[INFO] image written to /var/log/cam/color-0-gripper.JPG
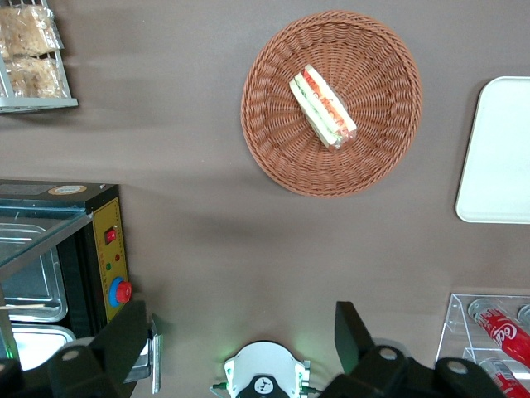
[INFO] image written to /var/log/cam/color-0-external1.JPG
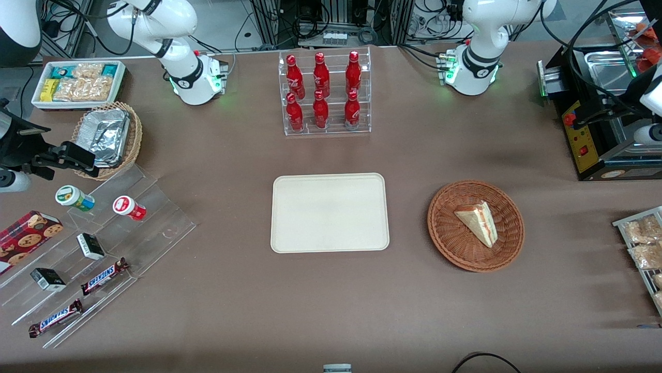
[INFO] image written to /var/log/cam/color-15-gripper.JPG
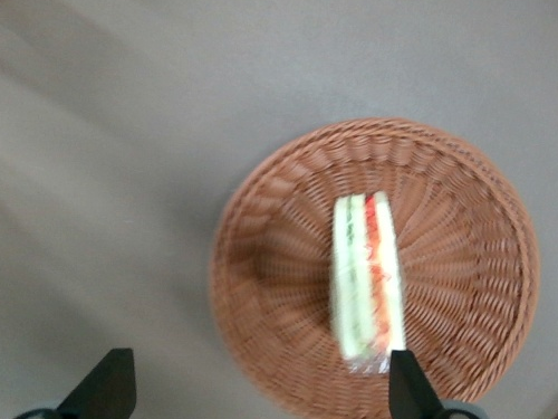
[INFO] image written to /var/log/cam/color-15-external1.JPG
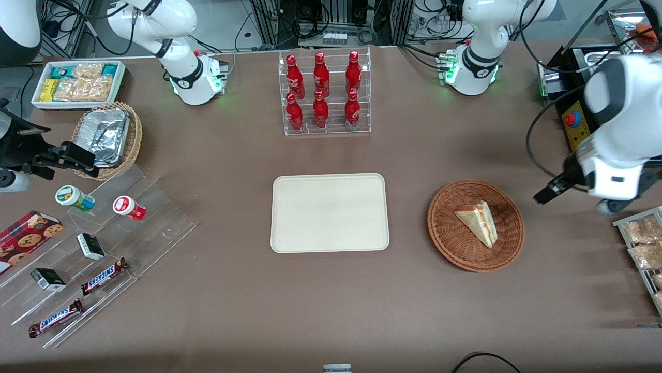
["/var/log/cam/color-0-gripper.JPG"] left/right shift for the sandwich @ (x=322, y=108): 9.8 cm to the right.
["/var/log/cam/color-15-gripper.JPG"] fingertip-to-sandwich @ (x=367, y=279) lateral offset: 6.9 cm to the right.
